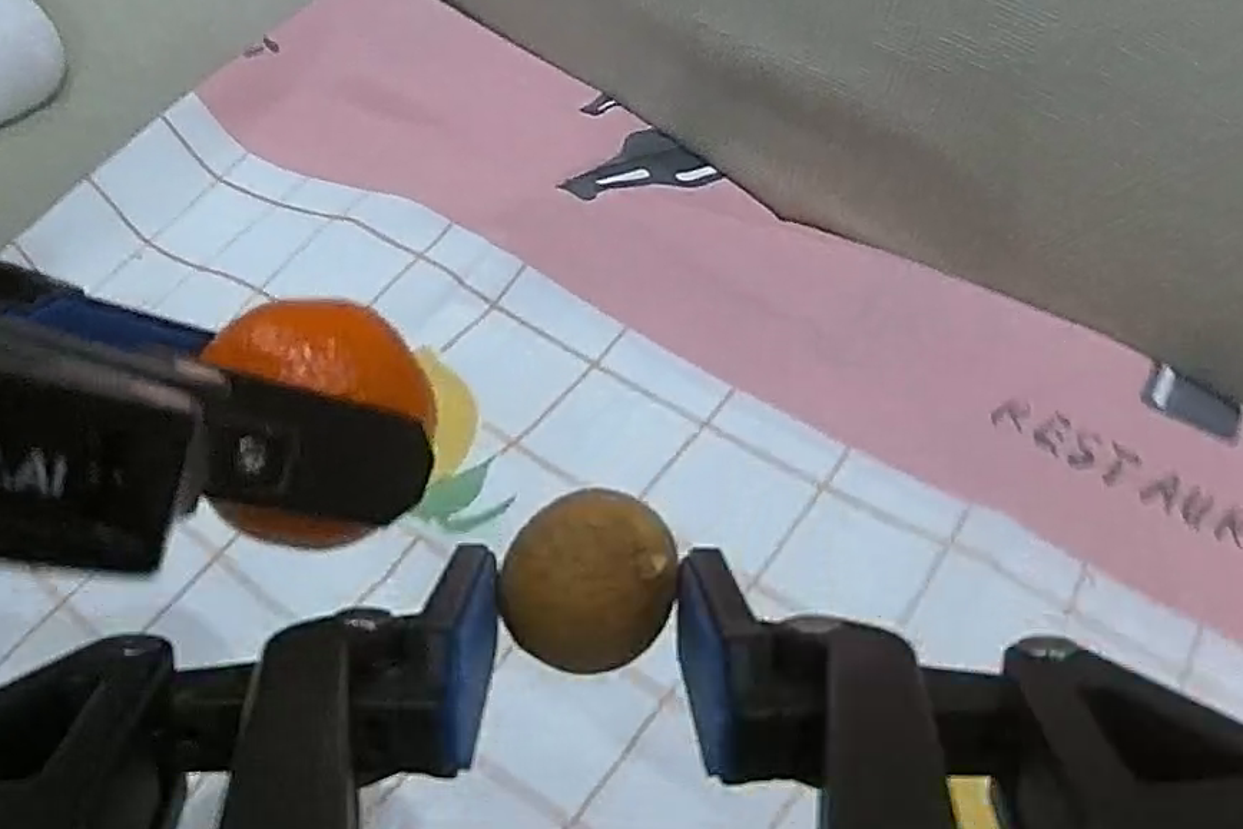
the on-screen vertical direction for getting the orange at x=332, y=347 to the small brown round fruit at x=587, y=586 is down
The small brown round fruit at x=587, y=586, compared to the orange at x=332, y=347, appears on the right side in the image.
